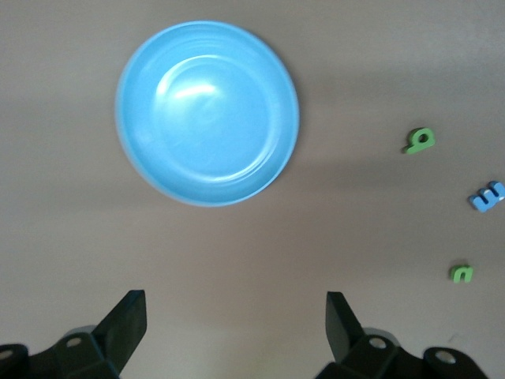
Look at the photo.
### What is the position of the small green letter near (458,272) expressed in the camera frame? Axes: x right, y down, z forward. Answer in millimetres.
(278, 108, 413)

